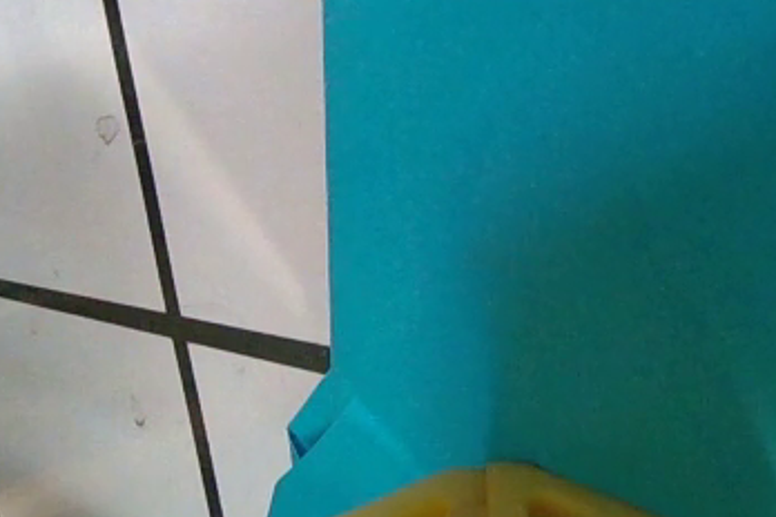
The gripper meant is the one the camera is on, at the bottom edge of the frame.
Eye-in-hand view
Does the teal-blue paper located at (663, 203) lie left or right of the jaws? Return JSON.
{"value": "right"}
